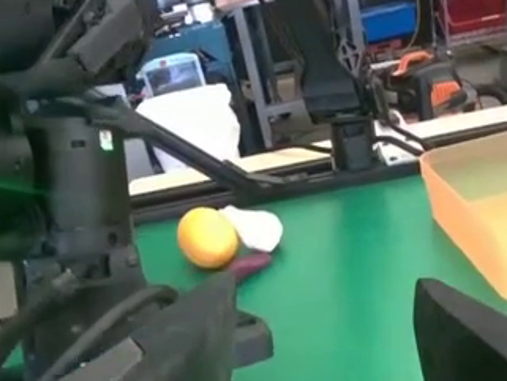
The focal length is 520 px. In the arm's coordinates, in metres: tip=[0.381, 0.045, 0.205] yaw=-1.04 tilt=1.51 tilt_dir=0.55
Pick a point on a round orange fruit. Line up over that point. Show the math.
Round orange fruit: pixel (207, 234)
Spot straight below the gripper: below the image
Gap right in the image ≈ -0.132 m
Gap up in the image ≈ 0.379 m
Image right, in the arm's axes = (cos(yaw), sin(yaw)) = (cos(-1.04), sin(-1.04)) = (0.506, -0.862)
Image up, in the arm's axes = (-sin(yaw), cos(yaw)) = (0.862, 0.506)
Move = gap right × image right + gap up × image up = -0.132 × (0.506, -0.862) + 0.379 × (0.862, 0.506) = (0.260, 0.306) m
Target = tip + move = (0.381, 0.045) + (0.260, 0.306) = (0.641, 0.351) m
Distance to move = √(0.260² + 0.306²) = 0.402 m
Lined up to begin with (within 0.02 m)? 0.402 ≥ 0.02, so no
